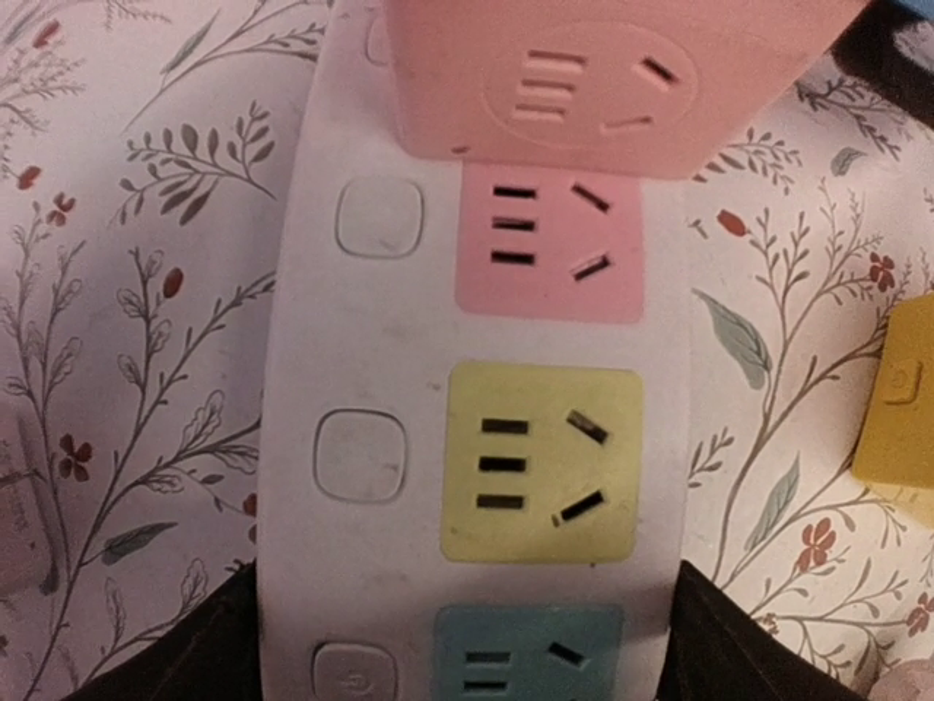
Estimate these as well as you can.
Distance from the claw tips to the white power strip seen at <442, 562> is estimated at 23 mm.
